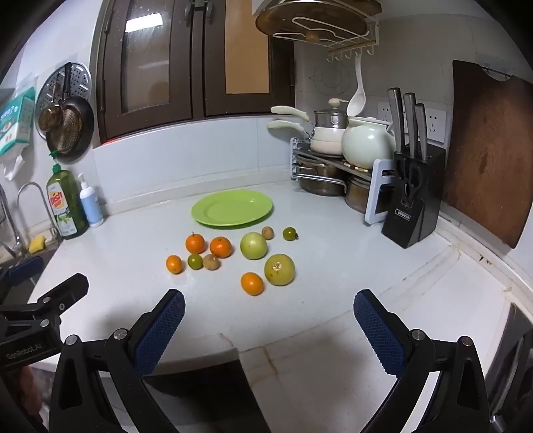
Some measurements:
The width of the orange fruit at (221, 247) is 40 millimeters.
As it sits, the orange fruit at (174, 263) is 26 millimeters tall.
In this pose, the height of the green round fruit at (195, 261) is 22 millimeters.
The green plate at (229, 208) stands 16 millimeters high.
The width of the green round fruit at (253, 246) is 48 millimeters.
